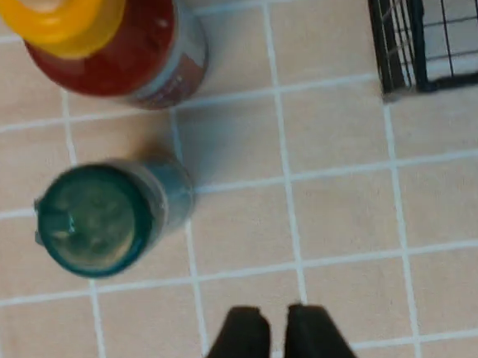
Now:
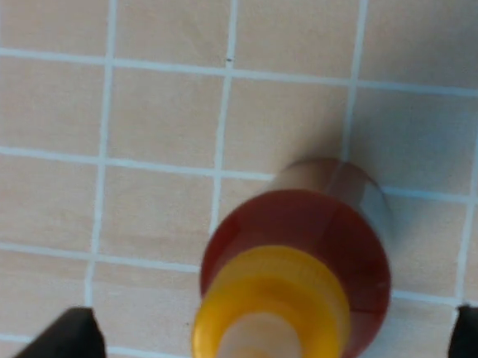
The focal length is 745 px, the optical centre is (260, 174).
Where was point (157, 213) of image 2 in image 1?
[10, 81]
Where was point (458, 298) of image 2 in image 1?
[276, 85]
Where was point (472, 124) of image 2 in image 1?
out of view
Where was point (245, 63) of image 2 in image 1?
out of view
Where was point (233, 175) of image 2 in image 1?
hidden
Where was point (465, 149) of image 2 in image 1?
out of view
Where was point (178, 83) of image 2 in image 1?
out of view
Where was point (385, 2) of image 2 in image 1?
out of view
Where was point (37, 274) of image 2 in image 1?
out of view
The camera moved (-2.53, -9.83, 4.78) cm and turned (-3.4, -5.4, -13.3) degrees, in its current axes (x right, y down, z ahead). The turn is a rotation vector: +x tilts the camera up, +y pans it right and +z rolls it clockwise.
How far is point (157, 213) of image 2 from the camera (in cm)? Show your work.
In image 1: (10, 81)
Lens distortion: small
With the camera's turn undone = (10, 81) rotated by (3.4, 5.4, 13.3) degrees = (115, -7)
Shift in y = -7 - 213 = -220 px
Pixels from centre = -7 - 174 = -181 px
Depth = (focal length * move down - pixels from centre * move ahead) / shift = (745 * (-9.83) - (-181) * 4.78) / (-220) = (-7323.35 - (-865.18)) / (-220) = -6458.17 / (-220) = 29.4 cm
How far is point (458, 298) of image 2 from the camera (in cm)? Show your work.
In image 1: (276, 85)
Lens distortion: small
With the camera's turn undone = (276, 85) rotated by (3.4, 5.4, 13.3) degrees = (372, 54)
Shift in y = 54 - 298 = -244 px
Pixels from centre = 54 - 174 = -120 px
Depth = (focal length * move down - pixels from centre * move ahead) / shift = (745 * (-9.83) - (-120) * 4.78) / (-244) = (-7323.35 - (-573.6)) / (-244) = -6749.75 / (-244) = 27.7 cm
